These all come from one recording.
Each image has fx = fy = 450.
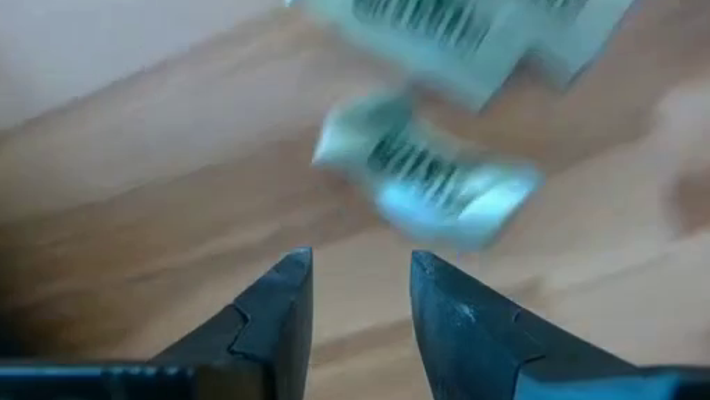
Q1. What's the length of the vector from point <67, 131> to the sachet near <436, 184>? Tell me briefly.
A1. Straight line: 4.3 in.

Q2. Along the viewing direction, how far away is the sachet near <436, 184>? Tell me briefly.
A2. 5.3 in.

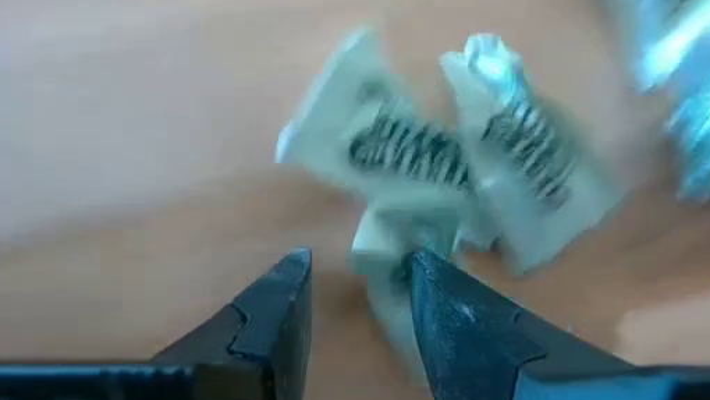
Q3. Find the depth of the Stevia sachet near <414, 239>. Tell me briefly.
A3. Somewhere near 4.4 in.

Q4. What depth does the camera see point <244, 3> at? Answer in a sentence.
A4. Its depth is about 4.1 in.

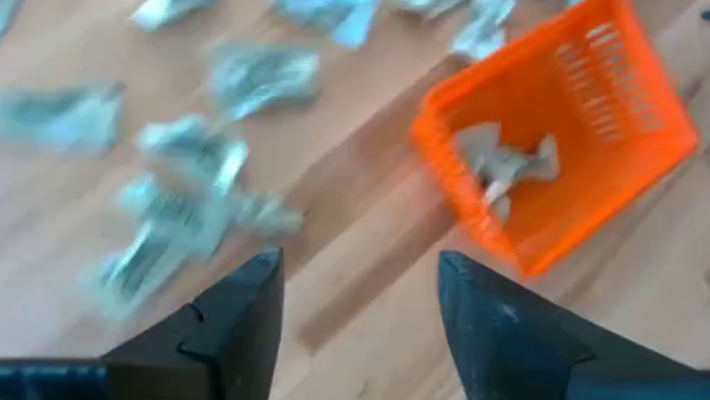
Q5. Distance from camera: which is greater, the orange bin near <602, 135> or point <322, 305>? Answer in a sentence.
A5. The more distant is the orange bin near <602, 135>.

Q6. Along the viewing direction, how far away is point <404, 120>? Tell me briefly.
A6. Approximately 11.4 in.

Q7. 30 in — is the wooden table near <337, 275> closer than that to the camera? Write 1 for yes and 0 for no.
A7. 1

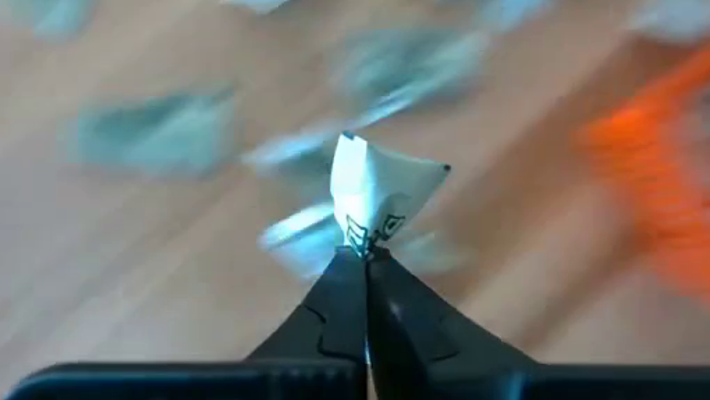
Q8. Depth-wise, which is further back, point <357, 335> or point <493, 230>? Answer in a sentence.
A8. I'd go with point <493, 230>.

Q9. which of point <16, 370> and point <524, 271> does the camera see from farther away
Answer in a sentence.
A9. The more distant is point <524, 271>.

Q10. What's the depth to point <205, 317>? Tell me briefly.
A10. 7.3 in or so.

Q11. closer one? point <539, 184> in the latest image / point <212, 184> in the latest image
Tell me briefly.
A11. Point <212, 184> in the latest image.

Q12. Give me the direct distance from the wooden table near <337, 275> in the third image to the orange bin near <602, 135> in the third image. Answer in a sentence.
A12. It's about 8.4 in.

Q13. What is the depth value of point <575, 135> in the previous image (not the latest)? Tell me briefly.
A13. About 12.9 in from the camera.

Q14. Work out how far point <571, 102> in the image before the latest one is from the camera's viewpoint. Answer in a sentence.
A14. Its depth is about 12.9 in.

